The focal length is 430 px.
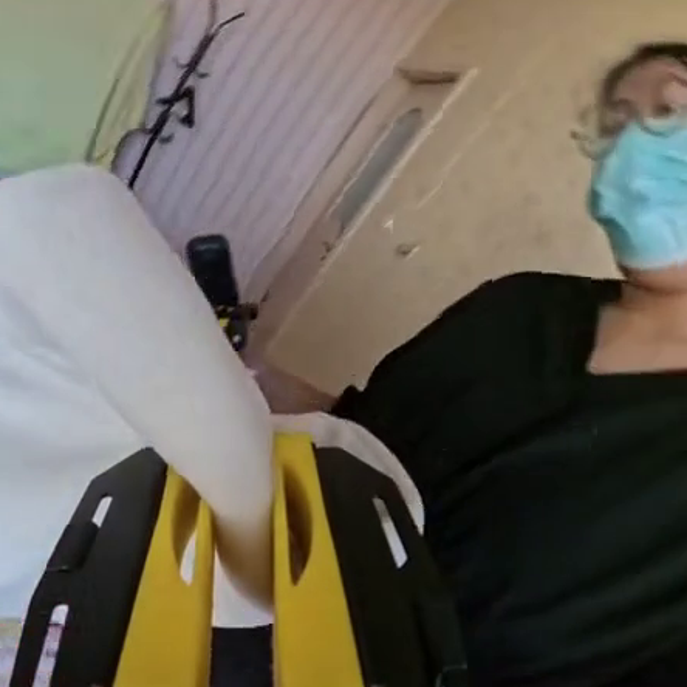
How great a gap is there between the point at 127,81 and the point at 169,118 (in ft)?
1.074

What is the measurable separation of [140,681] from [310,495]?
0.054 metres

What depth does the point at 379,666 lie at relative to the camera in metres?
0.058

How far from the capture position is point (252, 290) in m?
2.949

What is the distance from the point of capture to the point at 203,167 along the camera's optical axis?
2.318m

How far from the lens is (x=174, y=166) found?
224.9cm

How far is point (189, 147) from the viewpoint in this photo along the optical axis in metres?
2.216

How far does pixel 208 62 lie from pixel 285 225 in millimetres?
1076

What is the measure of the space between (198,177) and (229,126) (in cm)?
34.1

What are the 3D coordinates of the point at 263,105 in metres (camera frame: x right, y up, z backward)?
(-0.373, 1.319, -2.225)

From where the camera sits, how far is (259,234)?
2.710 meters

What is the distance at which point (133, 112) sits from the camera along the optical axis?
183.9cm

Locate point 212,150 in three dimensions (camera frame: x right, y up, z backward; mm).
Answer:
(-675, 1104, -2280)

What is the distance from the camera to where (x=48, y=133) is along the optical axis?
1.609 meters

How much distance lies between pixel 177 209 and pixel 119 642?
2.678 metres

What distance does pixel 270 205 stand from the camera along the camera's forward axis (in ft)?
8.573

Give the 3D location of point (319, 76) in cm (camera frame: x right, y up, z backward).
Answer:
(-6.7, 147.9, -222.0)
